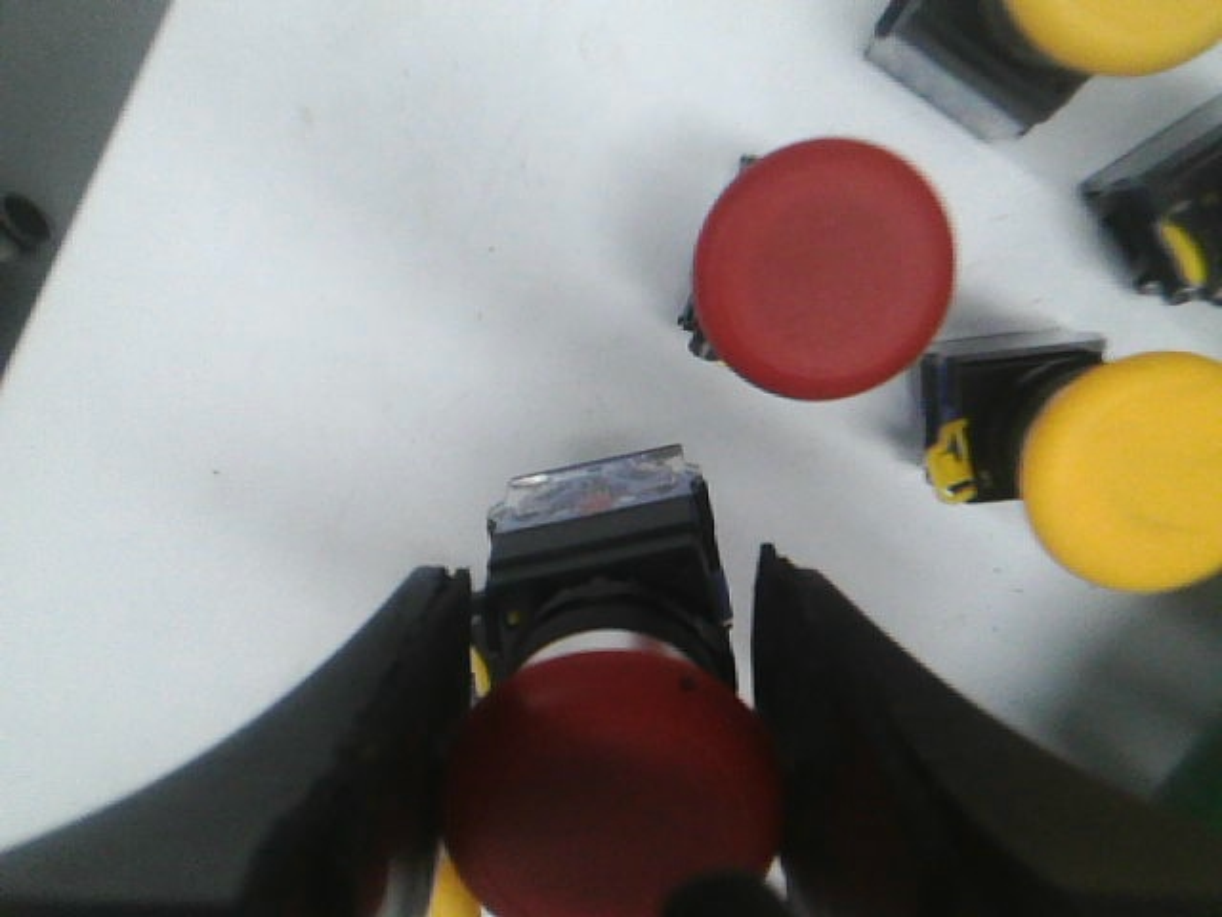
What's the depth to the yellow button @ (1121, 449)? 14.2 cm
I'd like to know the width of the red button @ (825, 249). 3.8 cm
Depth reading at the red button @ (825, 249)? 13.7 cm
